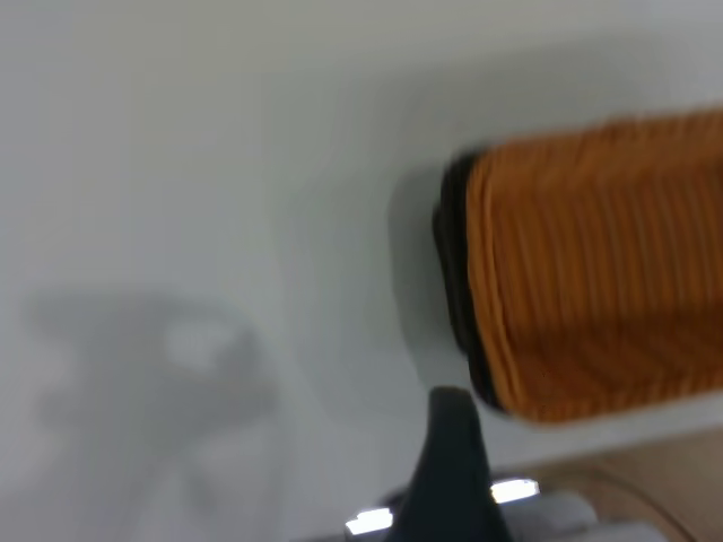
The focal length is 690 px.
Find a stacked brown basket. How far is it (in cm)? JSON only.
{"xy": [598, 272], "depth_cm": 57.0}
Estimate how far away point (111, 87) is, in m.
0.52
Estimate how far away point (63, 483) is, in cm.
49.4
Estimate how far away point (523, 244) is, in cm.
55.5
